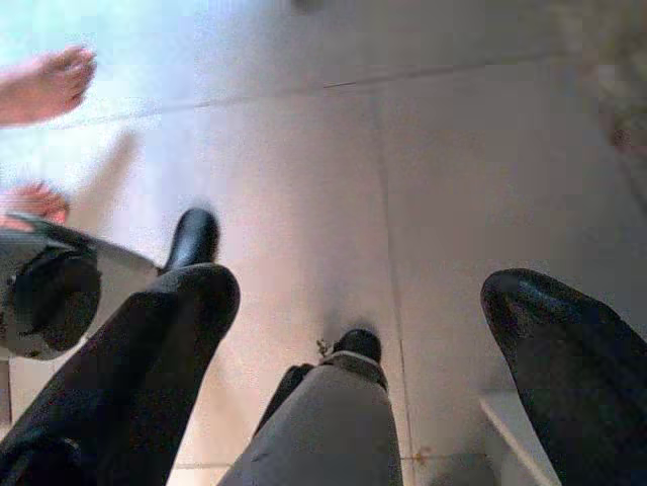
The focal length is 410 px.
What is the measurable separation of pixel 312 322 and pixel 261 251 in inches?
4.86

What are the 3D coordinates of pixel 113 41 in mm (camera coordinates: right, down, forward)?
(-324, -300, 620)

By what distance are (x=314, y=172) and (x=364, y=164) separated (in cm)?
7.0

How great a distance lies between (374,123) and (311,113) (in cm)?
9.0

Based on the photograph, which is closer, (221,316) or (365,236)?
(221,316)

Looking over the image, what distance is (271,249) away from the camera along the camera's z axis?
579 mm

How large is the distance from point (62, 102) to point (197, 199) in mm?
251

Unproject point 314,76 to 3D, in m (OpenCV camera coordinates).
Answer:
(-0.014, -0.229, 0.580)

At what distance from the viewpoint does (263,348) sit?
0.574 meters

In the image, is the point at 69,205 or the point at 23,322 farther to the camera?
the point at 69,205

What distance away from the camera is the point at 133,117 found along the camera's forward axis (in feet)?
2.007

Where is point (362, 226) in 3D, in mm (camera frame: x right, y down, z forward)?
(52, -15, 564)

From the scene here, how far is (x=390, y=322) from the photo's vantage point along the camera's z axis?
0.553 m

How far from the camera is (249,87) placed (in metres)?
0.593

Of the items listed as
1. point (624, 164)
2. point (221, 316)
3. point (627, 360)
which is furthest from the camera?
point (624, 164)

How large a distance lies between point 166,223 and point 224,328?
54.7 cm

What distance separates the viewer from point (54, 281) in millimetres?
256

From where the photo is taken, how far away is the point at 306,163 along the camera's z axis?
57.7cm

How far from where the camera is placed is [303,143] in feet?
1.898

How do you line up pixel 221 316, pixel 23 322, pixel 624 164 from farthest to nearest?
pixel 624 164 > pixel 23 322 > pixel 221 316

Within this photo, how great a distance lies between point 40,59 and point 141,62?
5.08 inches

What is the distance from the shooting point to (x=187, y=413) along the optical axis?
3.05 inches

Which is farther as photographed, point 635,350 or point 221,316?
point 221,316
